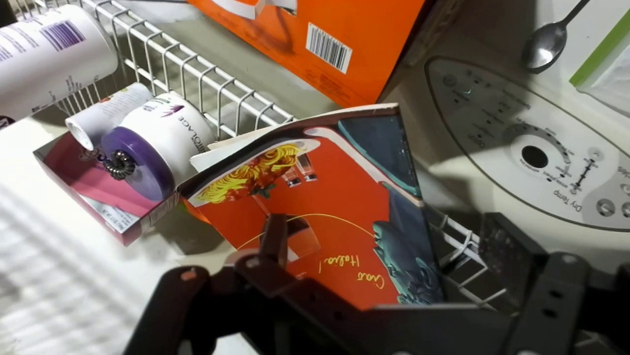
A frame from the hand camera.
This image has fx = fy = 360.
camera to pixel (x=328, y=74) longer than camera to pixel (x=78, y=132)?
no
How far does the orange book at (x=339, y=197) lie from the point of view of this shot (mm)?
337 millimeters
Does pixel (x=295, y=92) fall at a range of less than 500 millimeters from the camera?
no
